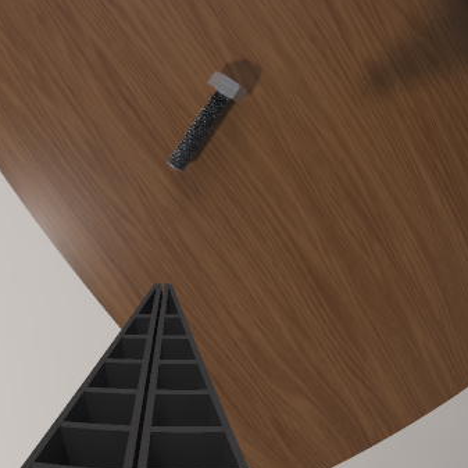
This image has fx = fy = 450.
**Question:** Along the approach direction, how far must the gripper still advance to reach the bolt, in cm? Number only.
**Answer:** 11.7

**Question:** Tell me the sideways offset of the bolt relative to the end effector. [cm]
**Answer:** 1.6 to the right

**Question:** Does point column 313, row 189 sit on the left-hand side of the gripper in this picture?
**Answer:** nope

